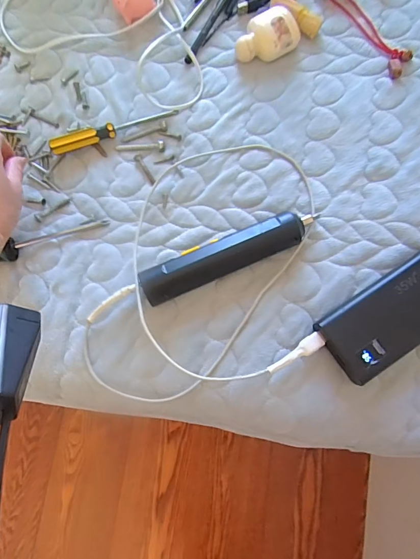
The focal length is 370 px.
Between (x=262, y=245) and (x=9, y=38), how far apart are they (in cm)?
39.7

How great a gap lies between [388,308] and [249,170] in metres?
0.194

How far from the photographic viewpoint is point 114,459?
74.5 cm

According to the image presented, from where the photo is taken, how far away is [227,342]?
0.350 meters

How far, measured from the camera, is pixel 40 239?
0.382 meters

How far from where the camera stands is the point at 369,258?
0.366 m

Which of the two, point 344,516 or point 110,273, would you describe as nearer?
point 110,273

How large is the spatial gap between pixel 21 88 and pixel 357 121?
1.252 feet

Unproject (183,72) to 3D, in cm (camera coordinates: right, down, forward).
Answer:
(-3.0, -23.8, 42.3)

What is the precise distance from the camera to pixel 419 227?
0.371m

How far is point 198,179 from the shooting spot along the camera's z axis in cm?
39.2

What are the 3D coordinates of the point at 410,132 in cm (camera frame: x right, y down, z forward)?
(21.4, -15.8, 39.4)

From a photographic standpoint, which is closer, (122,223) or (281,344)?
(281,344)

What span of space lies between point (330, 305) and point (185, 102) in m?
0.272

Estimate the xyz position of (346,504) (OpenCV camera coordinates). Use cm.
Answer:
(27.6, 45.6, 74.6)

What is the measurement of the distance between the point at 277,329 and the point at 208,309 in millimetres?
68

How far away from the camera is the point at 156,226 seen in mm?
382

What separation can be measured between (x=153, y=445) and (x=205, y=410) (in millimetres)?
466

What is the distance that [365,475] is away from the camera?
75.0cm

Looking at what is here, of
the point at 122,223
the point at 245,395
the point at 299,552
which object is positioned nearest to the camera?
the point at 245,395

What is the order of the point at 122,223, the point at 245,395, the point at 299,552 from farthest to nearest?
the point at 299,552, the point at 122,223, the point at 245,395

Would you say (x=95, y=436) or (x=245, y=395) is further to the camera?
(x=95, y=436)

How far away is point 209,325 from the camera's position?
0.355m
